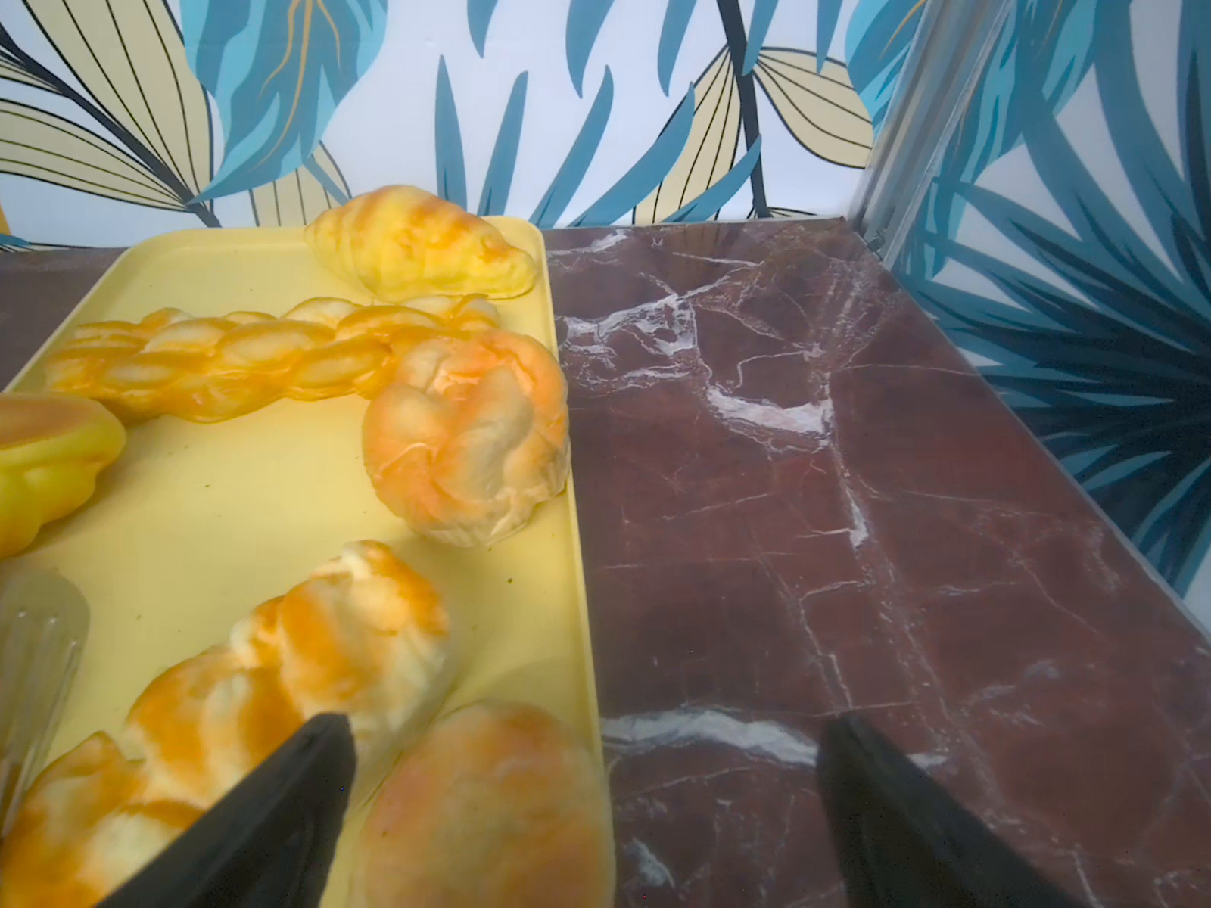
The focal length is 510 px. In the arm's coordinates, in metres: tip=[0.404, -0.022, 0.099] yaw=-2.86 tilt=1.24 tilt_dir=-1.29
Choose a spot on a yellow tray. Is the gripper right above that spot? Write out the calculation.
Yellow tray: at (224, 505)
Going straight down, the gripper lands at: (582, 801)
Error right in the picture ≈ -0.157 m
Error up in the picture ≈ 0.107 m
Picture right, in the arm's axes = (cos(yaw), sin(yaw)) = (cos(-2.86), sin(-2.86)) = (-0.961, -0.278)
Picture up, in the arm's axes = (-sin(yaw), cos(yaw)) = (0.278, -0.961)
Move = error right × picture right + error up × picture up = -0.157 × (-0.961, -0.278) + 0.107 × (0.278, -0.961) = (0.181, -0.059) m
Goal = tip + move = (0.404, -0.022) + (0.181, -0.059) = (0.585, -0.081) m
Distance to move = √(0.181² + (-0.059)²) = 0.190 m
Lined up (within 0.02 m)? 0.190 ≥ 0.02, so no
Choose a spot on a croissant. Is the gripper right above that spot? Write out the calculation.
Croissant: at (400, 240)
Going straight down, the gripper lands at: (582, 801)
Error right in the picture ≈ -0.107 m
Error up in the picture ≈ 0.253 m
Picture right, in the arm's axes = (cos(yaw), sin(yaw)) = (cos(-2.86), sin(-2.86)) = (-0.961, -0.278)
Picture up, in the arm's axes = (-sin(yaw), cos(yaw)) = (0.278, -0.961)
Move = error right × picture right + error up × picture up = -0.107 × (-0.961, -0.278) + 0.253 × (0.278, -0.961) = (0.173, -0.213) m
Goal = tip + move = (0.404, -0.022) + (0.173, -0.213) = (0.577, -0.235) m
Distance to move = √(0.173² + (-0.213)²) = 0.274 m
Lined up (within 0.02 m)? 0.274 ≥ 0.02, so no
